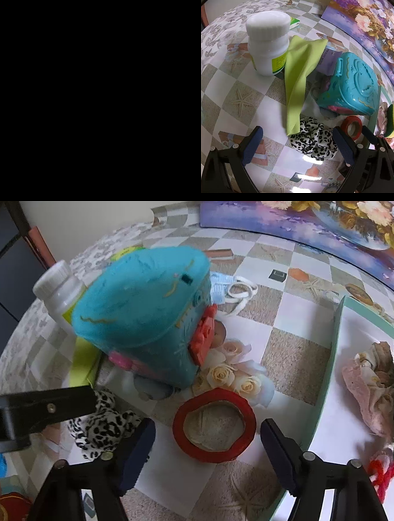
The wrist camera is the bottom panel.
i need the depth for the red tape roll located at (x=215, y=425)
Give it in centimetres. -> 13 centimeters
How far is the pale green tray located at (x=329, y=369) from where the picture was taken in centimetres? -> 11 centimeters
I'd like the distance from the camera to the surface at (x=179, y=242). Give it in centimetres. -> 29 centimeters
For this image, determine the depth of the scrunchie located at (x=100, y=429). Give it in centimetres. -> 10 centimeters
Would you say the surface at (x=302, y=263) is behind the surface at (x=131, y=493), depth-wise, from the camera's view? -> Yes
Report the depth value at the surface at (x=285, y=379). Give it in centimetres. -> 13 centimeters
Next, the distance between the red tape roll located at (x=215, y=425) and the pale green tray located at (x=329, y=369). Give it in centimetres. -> 10 centimeters
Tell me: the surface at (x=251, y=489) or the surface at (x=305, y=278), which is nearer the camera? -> The surface at (x=251, y=489)
